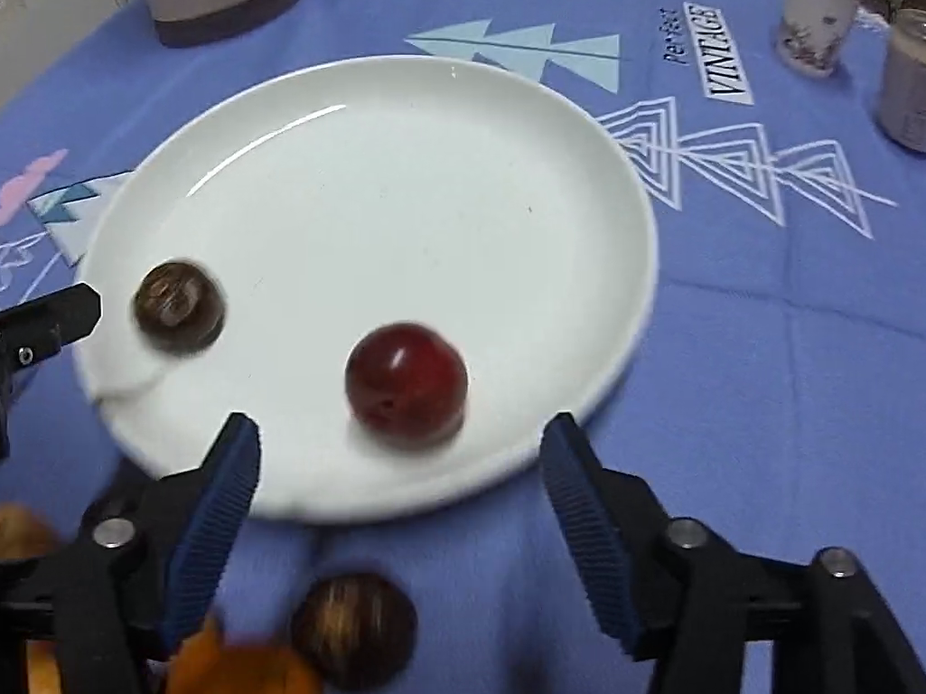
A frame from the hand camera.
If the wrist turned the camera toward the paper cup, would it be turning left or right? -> right
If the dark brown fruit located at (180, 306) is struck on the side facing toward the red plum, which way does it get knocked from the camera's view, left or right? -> left
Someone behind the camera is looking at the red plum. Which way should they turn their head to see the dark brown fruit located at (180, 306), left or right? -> left
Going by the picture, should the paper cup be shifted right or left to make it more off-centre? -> right
